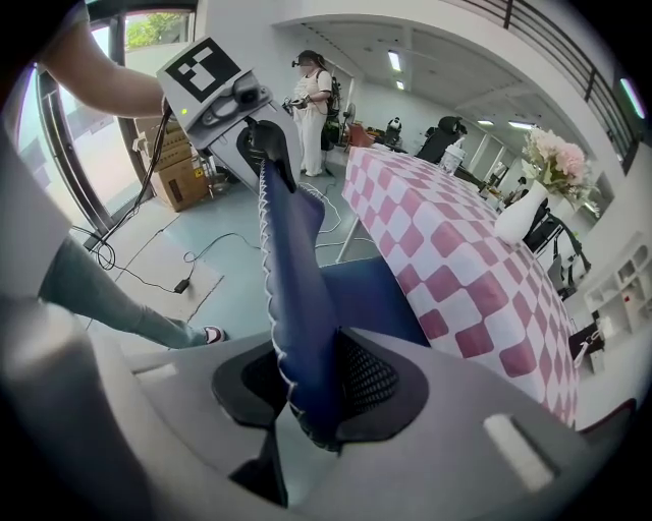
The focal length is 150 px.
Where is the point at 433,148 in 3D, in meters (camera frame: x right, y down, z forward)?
(0.986, -0.967, 1.043)

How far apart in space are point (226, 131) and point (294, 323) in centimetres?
19.5

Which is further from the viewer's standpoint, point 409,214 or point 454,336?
point 409,214

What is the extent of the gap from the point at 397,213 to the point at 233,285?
0.96 m

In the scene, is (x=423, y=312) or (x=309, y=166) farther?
(x=309, y=166)

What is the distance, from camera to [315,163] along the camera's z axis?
1.84 metres

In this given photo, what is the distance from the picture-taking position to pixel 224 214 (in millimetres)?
1278

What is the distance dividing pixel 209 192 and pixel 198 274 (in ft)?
3.73

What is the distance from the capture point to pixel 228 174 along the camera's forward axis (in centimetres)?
154.4

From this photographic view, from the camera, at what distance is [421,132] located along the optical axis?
14.081 ft

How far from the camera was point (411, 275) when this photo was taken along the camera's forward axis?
0.40m

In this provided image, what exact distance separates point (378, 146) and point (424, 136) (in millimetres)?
4777

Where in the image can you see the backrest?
(296, 276)

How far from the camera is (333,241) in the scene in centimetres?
123.9

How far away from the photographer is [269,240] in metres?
0.10

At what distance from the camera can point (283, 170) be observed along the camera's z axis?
173mm

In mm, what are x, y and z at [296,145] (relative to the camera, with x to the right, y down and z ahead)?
(-34, -136, 164)
